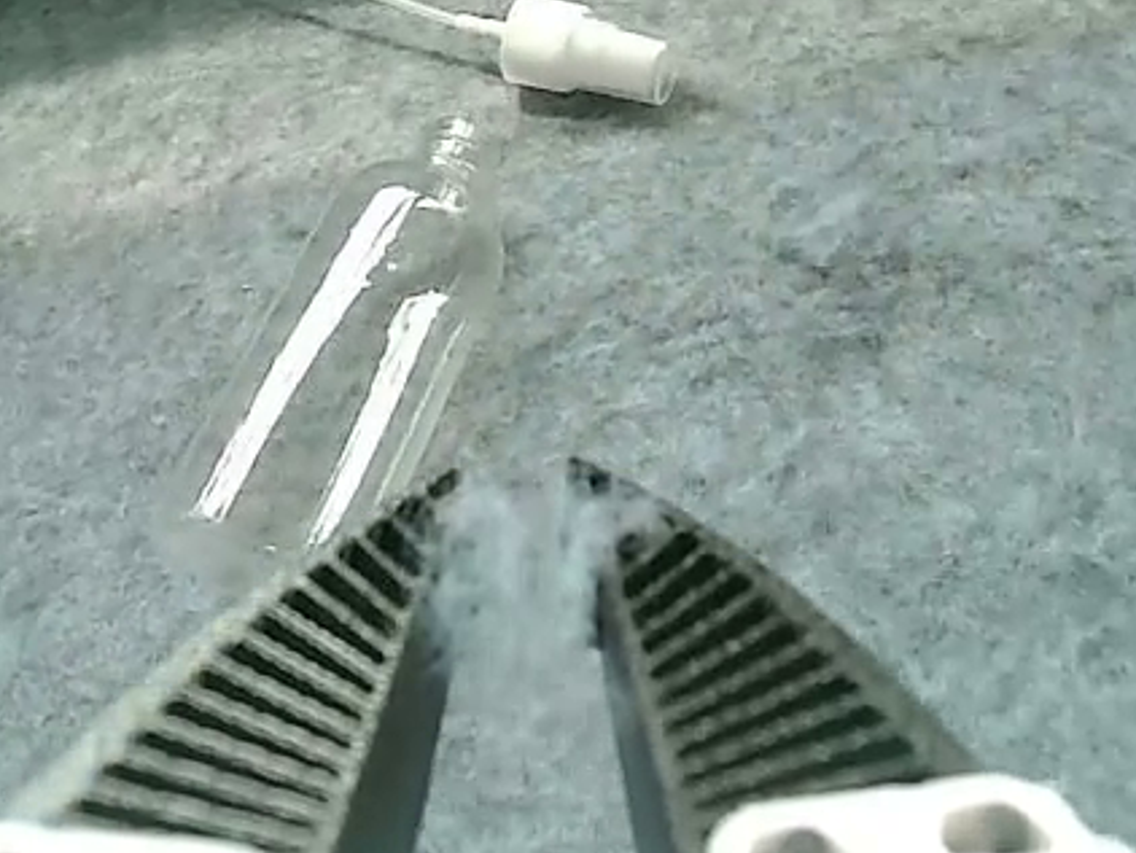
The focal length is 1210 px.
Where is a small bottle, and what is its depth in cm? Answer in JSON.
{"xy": [318, 431], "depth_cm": 24.3}
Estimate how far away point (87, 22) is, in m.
0.36
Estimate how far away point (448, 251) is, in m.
0.27
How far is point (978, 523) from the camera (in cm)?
23.4
